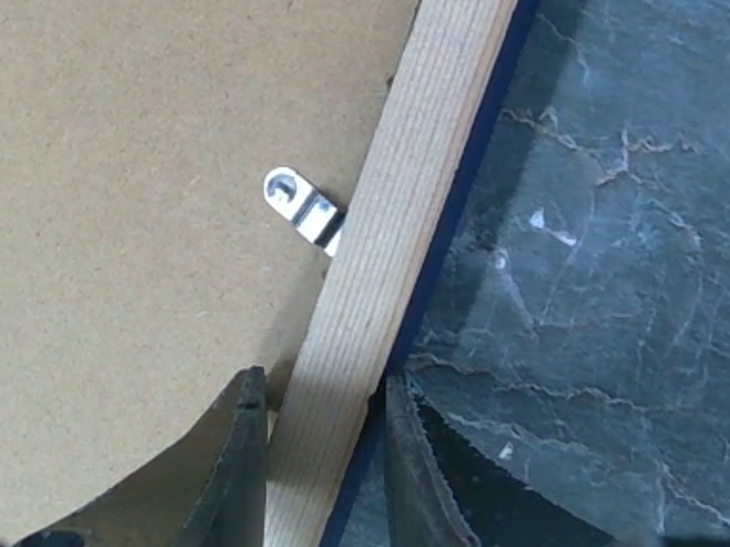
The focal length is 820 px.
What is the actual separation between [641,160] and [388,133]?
1.74 inches

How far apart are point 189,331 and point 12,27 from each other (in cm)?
7.3

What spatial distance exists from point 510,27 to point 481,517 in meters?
0.082

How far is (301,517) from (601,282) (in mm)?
67

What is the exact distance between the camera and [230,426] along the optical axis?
10.9cm

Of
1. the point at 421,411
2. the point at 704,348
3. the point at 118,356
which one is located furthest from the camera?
the point at 118,356

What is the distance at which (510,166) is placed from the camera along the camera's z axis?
0.149 m

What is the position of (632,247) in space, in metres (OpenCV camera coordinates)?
(0.046, -0.004, 0.144)

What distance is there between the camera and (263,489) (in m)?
0.122

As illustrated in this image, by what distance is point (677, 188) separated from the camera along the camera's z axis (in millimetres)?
141

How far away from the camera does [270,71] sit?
0.151m

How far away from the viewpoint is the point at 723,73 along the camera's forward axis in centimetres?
13.8

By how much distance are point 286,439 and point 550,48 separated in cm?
8.3

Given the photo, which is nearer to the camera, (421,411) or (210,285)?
(421,411)

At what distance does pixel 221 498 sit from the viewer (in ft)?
0.284

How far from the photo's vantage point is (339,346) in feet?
0.459

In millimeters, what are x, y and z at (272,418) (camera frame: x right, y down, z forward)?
(-17, 27, 151)

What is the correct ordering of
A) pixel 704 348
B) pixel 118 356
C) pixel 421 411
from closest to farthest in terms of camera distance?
pixel 421 411
pixel 704 348
pixel 118 356

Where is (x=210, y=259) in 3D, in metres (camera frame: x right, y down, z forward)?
(-0.030, -0.003, 0.157)

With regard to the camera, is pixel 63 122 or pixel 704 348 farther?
pixel 63 122

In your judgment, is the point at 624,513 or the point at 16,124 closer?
the point at 624,513

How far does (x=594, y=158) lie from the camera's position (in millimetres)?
144

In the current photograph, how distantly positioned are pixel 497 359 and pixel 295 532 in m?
0.048
